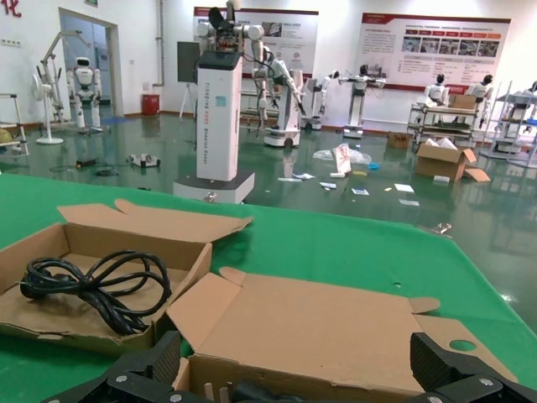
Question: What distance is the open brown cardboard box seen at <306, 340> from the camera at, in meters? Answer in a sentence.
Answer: Along the camera's viewing axis, the open brown cardboard box seen at <306, 340> is 0.336 m out.

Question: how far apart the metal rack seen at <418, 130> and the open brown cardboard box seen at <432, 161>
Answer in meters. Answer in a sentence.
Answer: The direct distance between the metal rack seen at <418, 130> and the open brown cardboard box seen at <432, 161> works out to 1.886 m.

